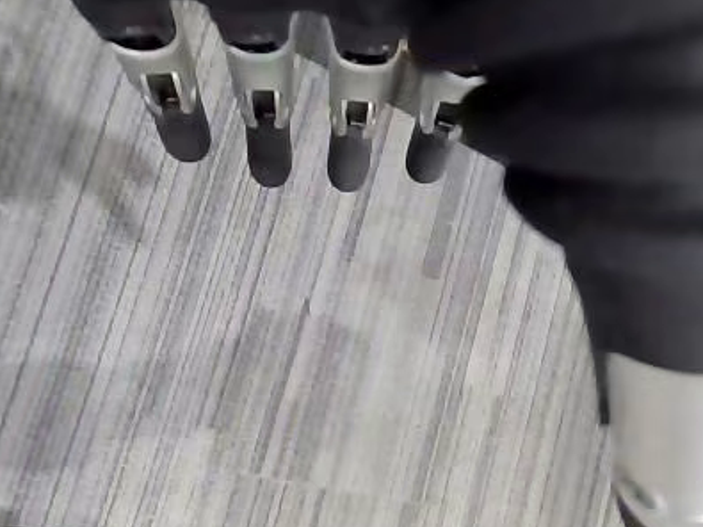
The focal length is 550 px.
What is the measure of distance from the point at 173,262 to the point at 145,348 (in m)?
0.095

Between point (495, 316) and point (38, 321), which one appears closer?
point (38, 321)

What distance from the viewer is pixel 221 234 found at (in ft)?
2.003

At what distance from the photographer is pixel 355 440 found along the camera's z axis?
661 mm

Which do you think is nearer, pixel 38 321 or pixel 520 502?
pixel 38 321

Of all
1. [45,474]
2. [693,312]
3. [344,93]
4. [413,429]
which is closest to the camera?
[693,312]

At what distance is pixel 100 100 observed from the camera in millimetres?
581

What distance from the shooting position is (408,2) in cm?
6.7

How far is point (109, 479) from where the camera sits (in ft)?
1.790

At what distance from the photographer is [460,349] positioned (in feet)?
2.405

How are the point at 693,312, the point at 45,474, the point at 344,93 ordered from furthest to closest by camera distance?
the point at 45,474, the point at 344,93, the point at 693,312

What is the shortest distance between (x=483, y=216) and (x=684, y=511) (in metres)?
0.694

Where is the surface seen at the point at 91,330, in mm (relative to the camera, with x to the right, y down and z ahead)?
(-263, 68, 551)

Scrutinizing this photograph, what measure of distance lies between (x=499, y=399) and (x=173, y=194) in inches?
19.63

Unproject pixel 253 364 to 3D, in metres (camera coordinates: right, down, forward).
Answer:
(-0.111, 0.114, 0.615)

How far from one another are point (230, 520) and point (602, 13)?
0.639m

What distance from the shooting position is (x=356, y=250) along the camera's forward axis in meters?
0.679

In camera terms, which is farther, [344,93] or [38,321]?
[38,321]

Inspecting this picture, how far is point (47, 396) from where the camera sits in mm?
530

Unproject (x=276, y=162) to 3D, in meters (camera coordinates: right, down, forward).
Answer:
(-0.024, -0.032, 0.179)

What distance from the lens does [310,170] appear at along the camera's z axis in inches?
26.03

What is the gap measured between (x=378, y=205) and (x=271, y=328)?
203mm

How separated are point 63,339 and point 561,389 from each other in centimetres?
65.4
